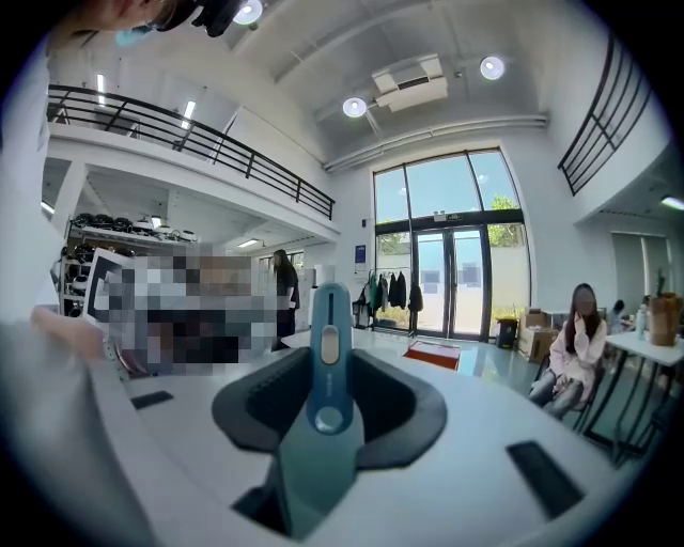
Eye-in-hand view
the spot at pixel (389, 185) depth (from camera): 3.92 metres
direct distance the spot at pixel (315, 126)–the spot at pixel (400, 229): 3.79 metres
nearer to lens (the spot at pixel (421, 298) / the spot at pixel (387, 250)): the spot at pixel (421, 298)
the spot at pixel (400, 229) distance from lens: 3.67 metres
measured depth of the spot at pixel (437, 309): 3.12 metres
the spot at pixel (315, 126) distance from viewpoint: 3.65 metres
the spot at pixel (291, 155) camera distance: 3.37 metres
